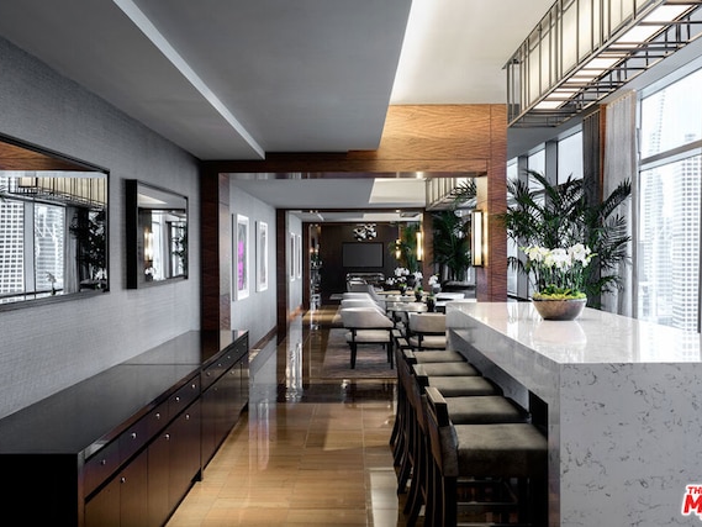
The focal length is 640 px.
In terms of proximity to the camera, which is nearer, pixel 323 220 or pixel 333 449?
pixel 333 449

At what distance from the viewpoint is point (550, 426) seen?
2.39 meters

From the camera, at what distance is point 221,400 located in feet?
15.1

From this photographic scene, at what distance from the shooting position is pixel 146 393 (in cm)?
324

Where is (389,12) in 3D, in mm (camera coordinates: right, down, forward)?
(168, -1098, 2802)

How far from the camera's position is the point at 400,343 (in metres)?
4.01

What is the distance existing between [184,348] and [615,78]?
3.50 meters

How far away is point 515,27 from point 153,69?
236 centimetres

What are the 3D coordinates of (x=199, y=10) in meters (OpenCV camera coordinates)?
(-0.66, -1.10, 2.77)

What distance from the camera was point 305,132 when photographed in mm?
5384

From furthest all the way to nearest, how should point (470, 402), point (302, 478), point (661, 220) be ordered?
point (661, 220)
point (302, 478)
point (470, 402)

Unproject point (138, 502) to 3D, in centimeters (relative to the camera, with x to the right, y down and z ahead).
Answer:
(-95, 108, 287)

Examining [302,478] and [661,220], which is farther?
[661,220]

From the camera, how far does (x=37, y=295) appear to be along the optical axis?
3.03 metres

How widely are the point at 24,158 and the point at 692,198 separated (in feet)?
17.4

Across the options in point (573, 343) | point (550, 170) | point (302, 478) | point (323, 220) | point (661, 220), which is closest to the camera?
point (573, 343)

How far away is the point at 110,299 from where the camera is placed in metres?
4.04

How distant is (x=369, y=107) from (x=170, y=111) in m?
1.35

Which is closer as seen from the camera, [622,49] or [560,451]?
[560,451]

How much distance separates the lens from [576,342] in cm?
282

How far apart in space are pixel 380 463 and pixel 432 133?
3.25 metres

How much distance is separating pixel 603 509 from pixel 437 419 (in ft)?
2.20

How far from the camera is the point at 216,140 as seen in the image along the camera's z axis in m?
5.30
